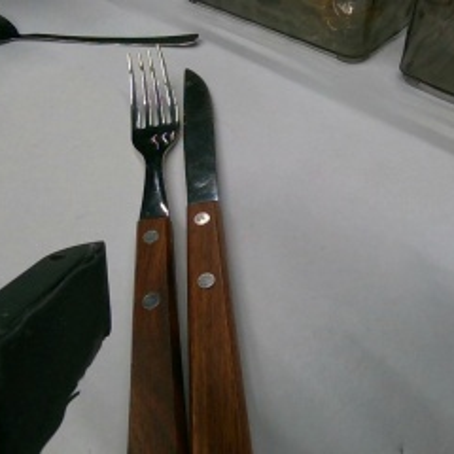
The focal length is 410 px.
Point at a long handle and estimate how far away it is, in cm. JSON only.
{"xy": [161, 400], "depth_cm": 11.4}
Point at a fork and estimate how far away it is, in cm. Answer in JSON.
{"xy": [156, 426], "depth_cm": 11.0}
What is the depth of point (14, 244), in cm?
16.6
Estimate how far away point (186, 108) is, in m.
0.205
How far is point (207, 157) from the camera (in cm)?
18.0
